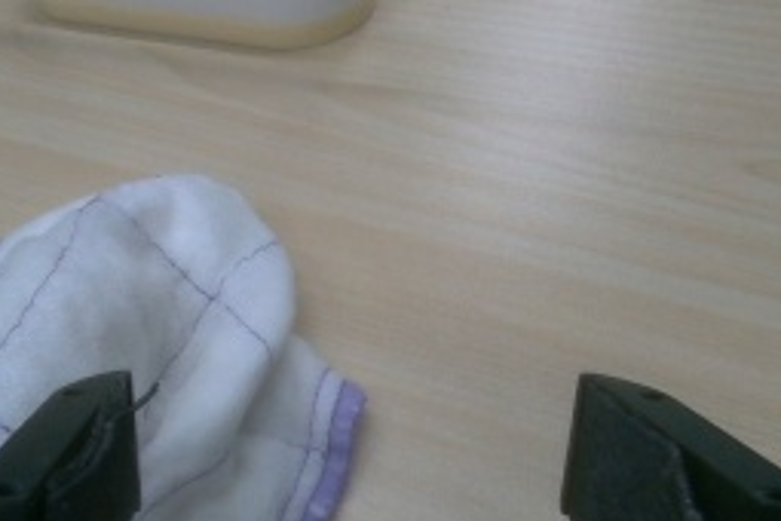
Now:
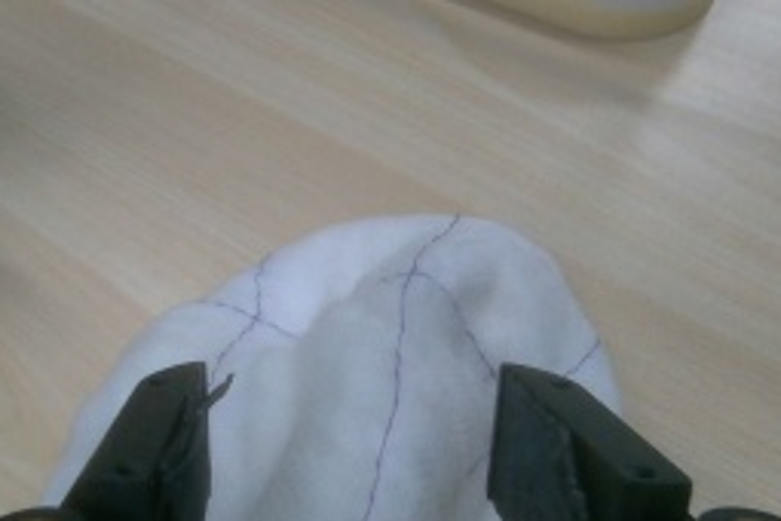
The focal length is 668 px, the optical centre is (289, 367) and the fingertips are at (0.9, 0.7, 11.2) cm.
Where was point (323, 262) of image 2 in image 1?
[44, 225]
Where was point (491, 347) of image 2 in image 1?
[175, 252]
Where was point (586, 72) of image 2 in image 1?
[279, 73]
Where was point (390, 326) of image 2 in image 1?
[63, 234]
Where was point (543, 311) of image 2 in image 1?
[216, 220]
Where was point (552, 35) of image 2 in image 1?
[251, 53]
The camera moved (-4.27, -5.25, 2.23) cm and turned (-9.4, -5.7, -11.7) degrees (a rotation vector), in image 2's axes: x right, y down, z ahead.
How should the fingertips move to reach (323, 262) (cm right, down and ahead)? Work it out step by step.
Same point in image 1: (44, 225)
Lens distortion: small
With the camera's turn undone = (44, 225) rotated by (9.4, 5.7, 11.7) degrees = (151, 70)
Disparity in y = 70 - 262 = -192 px
Pixels from centre = 70 - 367 = -297 px
Depth = (focal length * move down - pixels from centre * move ahead) / disparity = (668 * (-5.25) - (-297) * 2.23) / (-192) = (-3507 - (-662.31)) / (-192) = -2844.69 / (-192) = 14.8 cm
Right of the camera = (x - centre x) * depth / focal length = (323 - 289) * 14.8 / 668 = 0.8 cm
Down from the camera = (y - centre y) * depth / focal length = (262 - 367) * 14.8 / 668 = -2.3 cm
Offset = (right, down, depth) - fingertips = (0.8, -2.3, 14.8) - (0.9, 0.7, 11.2) = (-0.1, -3.0, 3.6) cm
Is that point where the fingertips would close? no
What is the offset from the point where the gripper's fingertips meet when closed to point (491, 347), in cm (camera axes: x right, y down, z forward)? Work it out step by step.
Same point in image 1: (175, 252)
Lens distortion: small
With the camera's turn undone = (175, 252) rotated by (9.4, 5.7, 11.7) degrees = (276, 122)
Disparity in y = 122 - 347 = -225 px
Pixels from centre = 122 - 367 = -245 px
Depth = (focal length * move down - pixels from centre * move ahead) / disparity = (668 * (-5.25) - (-245) * 2.23) / (-225) = (-3507 - (-546.35)) / (-225) = -2960.65 / (-225) = 13.2 cm
Right of the camera = (x - centre x) * depth / focal length = (491 - 289) * 13.2 / 668 = 4.0 cm
Down from the camera = (y - centre y) * depth / focal length = (347 - 367) * 13.2 / 668 = -0.4 cm
Offset = (right, down, depth) - fingertips = (4.0, -0.4, 13.2) - (0.9, 0.7, 11.2) = (3.1, -1.1, 2.0) cm
Is that point where the fingertips would close? no
